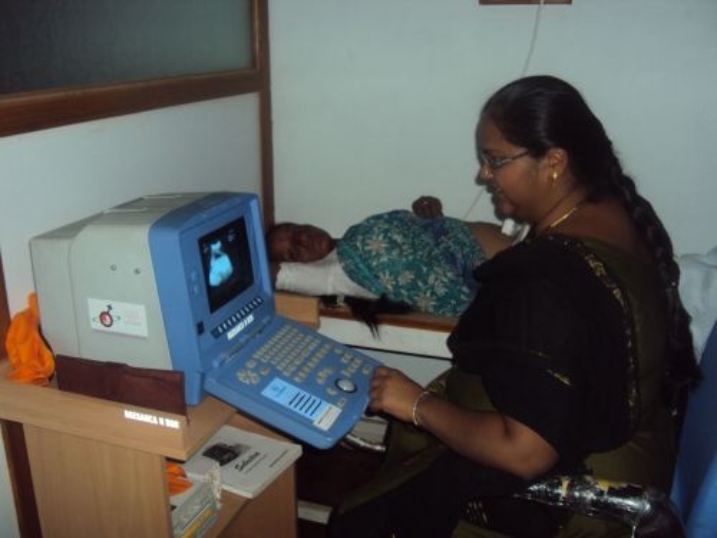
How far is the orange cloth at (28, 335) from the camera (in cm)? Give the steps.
Opposite edges: (29, 293), (45, 385)
True size: about 16.2 cm
Size in pixels = sqrt((45 - 29)^2 + (385 - 293)^2) = 93 px
Focal length: about 620 px
Depth = focal length * true size / size in pixels = 620 * 16.2 / 93 = 108.0 cm
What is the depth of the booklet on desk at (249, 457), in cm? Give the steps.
Opposite edges: (184, 468), (301, 446)
True size: about 26.5 cm
Size in pixels = sqrt((301 - 184)^2 + (468 - 446)^2) = 119 px
Depth = focal length * true size / size in pixels = 620 * 26.5 / 119 = 138.1 cm
